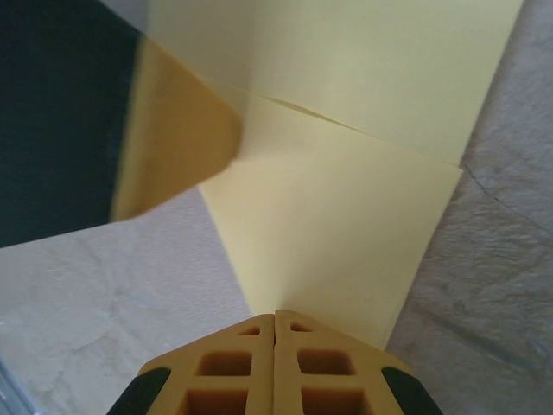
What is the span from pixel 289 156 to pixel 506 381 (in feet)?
0.235

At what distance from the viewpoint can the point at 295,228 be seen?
0.094 meters

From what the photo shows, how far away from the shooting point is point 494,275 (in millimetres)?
71

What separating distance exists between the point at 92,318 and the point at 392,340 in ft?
0.463

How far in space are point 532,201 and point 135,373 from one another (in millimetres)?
161

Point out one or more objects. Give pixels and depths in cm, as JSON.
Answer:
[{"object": "paper", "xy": [346, 208], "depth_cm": 8.5}]

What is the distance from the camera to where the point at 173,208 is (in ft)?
0.387

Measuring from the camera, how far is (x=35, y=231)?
0.061 m

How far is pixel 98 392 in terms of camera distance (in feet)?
0.569

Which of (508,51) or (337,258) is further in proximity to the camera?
(337,258)

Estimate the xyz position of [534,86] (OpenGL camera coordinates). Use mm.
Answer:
(48, 22, -62)

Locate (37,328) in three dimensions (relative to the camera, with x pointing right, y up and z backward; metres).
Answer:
(-0.139, -0.072, -0.199)

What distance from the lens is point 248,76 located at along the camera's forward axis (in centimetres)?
9.3

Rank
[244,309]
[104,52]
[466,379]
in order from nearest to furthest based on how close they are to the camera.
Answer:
[104,52], [466,379], [244,309]

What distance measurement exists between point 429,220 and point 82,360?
185 millimetres

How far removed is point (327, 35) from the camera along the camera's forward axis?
79mm

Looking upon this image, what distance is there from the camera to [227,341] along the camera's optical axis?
74 millimetres

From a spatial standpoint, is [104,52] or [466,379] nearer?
[104,52]
